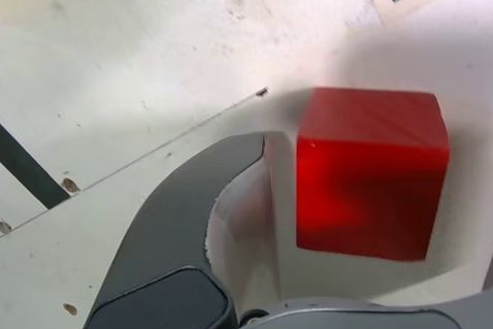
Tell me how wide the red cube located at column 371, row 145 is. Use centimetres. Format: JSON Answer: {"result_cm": 3.9}
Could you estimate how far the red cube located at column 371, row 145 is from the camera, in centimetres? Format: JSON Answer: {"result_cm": 10.4}
